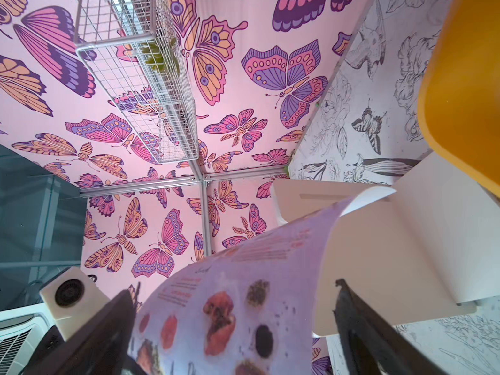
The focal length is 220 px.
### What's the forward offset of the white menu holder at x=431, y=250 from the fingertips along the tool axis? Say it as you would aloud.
Fifteen centimetres.

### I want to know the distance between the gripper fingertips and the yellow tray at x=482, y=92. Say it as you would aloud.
Twenty-eight centimetres.

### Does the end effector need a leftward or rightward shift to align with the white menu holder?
Right.

